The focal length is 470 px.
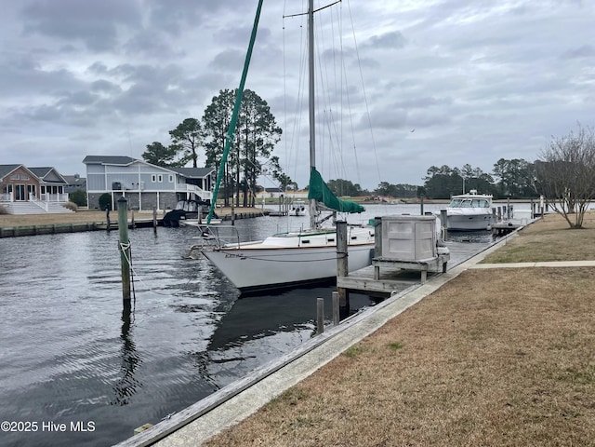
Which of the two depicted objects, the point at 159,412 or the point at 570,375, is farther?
the point at 159,412

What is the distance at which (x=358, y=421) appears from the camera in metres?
4.46

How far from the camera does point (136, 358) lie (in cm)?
1008

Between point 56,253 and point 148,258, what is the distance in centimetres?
616

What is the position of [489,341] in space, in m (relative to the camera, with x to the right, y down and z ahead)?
(2.61, 1.60, 6.38)

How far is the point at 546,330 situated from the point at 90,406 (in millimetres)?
7185

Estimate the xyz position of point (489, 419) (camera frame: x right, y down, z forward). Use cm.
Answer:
(173, 177, 424)

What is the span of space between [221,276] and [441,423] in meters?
17.4

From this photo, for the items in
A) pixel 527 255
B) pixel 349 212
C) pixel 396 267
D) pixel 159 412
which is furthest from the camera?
pixel 349 212

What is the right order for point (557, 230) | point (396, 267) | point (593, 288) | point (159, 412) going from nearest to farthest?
point (159, 412) → point (593, 288) → point (396, 267) → point (557, 230)

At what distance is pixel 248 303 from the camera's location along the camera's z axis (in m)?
15.3

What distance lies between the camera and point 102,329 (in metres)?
12.3

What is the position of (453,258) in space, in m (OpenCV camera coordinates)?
(5.51, 1.23, 16.62)

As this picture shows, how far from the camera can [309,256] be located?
664 inches

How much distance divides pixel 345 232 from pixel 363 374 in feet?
25.6

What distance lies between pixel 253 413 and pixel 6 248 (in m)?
31.2

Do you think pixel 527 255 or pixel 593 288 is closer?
pixel 593 288

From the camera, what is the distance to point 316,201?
59.3 ft

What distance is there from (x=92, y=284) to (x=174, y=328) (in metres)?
7.76

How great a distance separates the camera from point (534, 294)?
8.85 metres

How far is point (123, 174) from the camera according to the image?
6562 centimetres

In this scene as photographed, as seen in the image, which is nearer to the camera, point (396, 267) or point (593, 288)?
point (593, 288)

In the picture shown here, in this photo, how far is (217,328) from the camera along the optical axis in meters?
12.5
